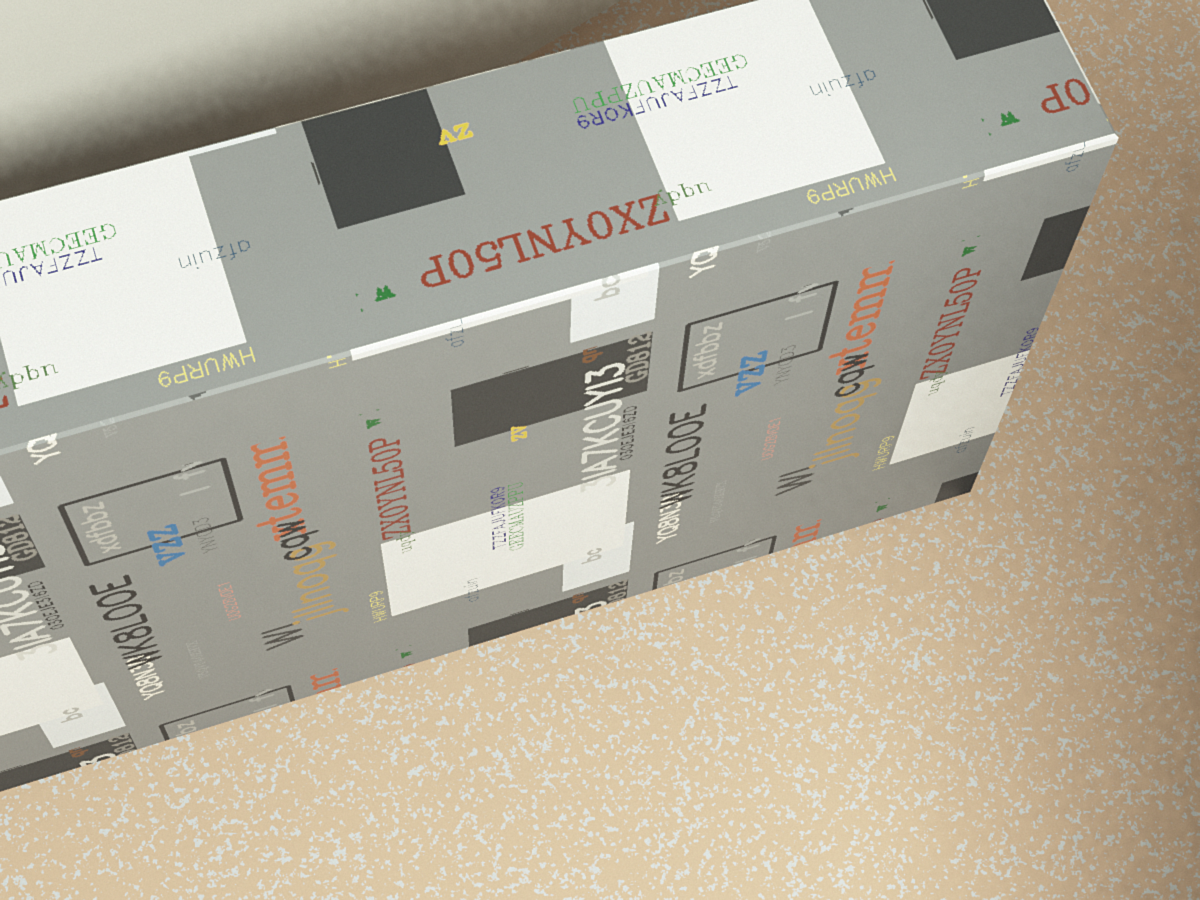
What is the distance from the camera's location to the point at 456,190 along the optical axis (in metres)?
0.45

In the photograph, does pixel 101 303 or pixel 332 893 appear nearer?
pixel 101 303

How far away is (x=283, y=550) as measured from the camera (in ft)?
1.65

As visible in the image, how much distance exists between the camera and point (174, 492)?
460 mm

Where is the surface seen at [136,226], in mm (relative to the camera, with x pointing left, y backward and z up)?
(93, -445, 45)

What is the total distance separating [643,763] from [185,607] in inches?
5.34

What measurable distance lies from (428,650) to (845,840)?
0.12 meters

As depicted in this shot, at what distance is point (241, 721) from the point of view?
0.58 m

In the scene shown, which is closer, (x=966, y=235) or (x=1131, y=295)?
(x=966, y=235)

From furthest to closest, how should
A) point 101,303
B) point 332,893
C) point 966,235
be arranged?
point 332,893
point 966,235
point 101,303

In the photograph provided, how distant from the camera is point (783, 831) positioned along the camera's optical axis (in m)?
0.57

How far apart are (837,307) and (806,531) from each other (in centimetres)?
12.7

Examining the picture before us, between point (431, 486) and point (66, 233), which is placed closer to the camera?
point (66, 233)

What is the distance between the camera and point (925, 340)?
1.702ft

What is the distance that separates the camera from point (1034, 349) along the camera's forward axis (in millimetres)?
640

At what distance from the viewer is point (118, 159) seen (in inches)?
23.17

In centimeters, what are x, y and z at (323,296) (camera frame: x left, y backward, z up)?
(5.5, -43.9, 3.0)

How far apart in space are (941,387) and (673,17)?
0.19 metres

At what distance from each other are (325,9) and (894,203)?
20.6 cm

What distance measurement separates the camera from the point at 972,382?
0.55 meters

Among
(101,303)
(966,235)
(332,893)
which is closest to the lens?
(101,303)

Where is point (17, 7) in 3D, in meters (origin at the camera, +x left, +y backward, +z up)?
(0.135, -0.518, 0.103)

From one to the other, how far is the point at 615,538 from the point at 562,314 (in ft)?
0.41
